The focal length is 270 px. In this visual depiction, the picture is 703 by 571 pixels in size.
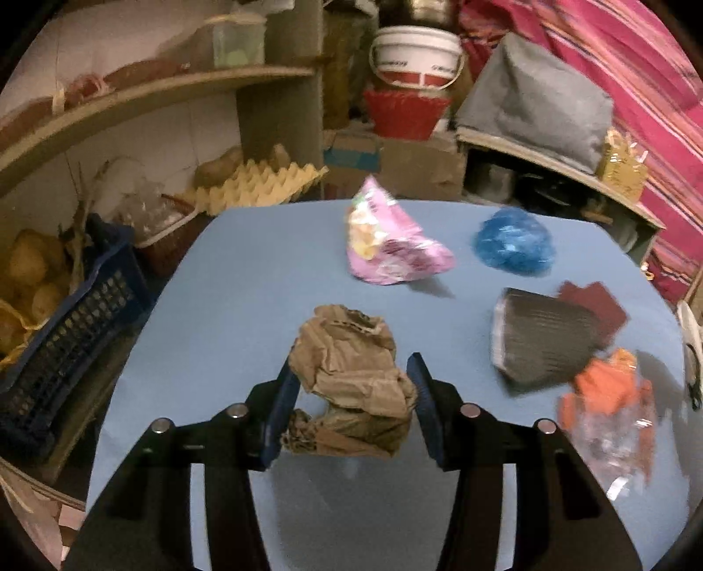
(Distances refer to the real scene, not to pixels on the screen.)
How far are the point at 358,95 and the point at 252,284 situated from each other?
90.3cm

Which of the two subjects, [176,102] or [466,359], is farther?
[176,102]

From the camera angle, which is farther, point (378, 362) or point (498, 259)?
point (498, 259)

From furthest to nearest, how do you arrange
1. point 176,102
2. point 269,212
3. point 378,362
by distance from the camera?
point 176,102
point 269,212
point 378,362

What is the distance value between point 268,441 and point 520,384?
15.3 centimetres

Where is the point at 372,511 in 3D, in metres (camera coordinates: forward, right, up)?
(0.110, 0.011, -0.121)

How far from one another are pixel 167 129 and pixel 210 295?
49.7 centimetres

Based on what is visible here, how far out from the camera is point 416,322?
209mm

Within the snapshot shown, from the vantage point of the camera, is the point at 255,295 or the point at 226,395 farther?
the point at 255,295

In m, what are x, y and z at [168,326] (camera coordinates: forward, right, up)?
(0.203, -0.167, -0.034)

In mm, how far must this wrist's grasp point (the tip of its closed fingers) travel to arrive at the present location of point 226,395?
98

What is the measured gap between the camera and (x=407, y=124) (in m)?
0.58

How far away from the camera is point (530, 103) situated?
0.51 m

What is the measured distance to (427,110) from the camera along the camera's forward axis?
1.803ft

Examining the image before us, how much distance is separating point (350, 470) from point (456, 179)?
0.59 metres

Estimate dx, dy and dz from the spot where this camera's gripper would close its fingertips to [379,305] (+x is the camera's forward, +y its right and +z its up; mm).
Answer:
(93, 23, 21)

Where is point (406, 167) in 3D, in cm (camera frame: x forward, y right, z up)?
(58.6, 12.8, 28.6)

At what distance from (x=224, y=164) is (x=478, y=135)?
689mm

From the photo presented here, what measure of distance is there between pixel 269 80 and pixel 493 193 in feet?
2.31

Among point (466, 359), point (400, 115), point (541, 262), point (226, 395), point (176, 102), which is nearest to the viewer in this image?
point (226, 395)

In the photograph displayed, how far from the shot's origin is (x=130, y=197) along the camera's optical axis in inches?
12.68

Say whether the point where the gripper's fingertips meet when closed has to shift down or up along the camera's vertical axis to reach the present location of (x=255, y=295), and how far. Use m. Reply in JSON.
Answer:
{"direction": "up", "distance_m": 0.028}

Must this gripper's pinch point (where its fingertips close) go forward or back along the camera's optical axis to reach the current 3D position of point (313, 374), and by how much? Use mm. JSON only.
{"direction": "back", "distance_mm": 36}

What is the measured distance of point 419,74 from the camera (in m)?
0.61

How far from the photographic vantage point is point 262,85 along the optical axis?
0.53m

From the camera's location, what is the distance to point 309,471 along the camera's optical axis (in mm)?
128

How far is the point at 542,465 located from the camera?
0.151ft
